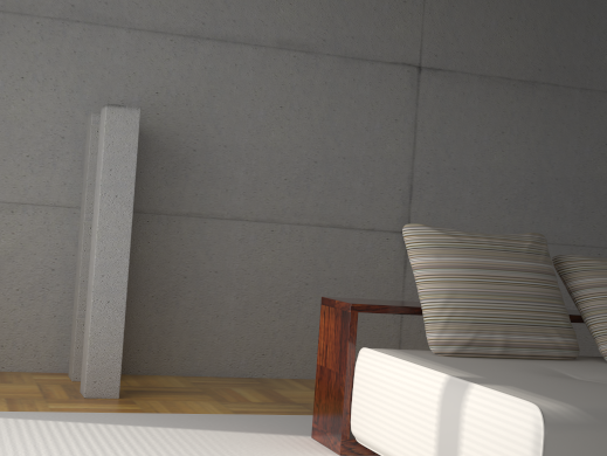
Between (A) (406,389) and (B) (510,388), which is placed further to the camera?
(A) (406,389)

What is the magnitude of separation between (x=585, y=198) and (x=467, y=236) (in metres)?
3.39

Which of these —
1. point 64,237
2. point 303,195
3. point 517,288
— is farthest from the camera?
point 303,195

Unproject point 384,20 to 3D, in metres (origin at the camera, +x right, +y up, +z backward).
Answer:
(0.58, 1.50, -7.49)

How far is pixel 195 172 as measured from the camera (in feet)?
23.1

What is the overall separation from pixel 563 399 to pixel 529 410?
0.72 feet

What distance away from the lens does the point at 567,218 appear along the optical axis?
26.4 ft

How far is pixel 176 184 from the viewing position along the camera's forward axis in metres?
7.01

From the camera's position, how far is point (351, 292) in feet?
24.4

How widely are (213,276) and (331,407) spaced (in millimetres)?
2298

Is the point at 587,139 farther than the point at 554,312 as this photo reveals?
Yes

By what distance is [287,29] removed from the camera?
23.8 ft

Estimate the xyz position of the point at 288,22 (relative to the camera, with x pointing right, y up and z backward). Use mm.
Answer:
(-107, 1441, -7248)

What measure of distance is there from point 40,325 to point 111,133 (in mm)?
1558

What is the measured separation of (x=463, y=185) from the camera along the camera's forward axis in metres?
7.73

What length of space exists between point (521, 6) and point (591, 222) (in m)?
1.76

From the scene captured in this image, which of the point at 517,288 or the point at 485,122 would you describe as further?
the point at 485,122

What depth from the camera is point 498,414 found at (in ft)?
11.8

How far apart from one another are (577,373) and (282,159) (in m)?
3.28

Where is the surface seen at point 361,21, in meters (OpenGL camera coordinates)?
(0.42, 1.48, -7.43)

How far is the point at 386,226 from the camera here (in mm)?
7527

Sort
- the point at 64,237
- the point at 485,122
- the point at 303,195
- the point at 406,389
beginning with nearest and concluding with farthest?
1. the point at 406,389
2. the point at 64,237
3. the point at 303,195
4. the point at 485,122

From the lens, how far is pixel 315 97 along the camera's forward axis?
732 centimetres
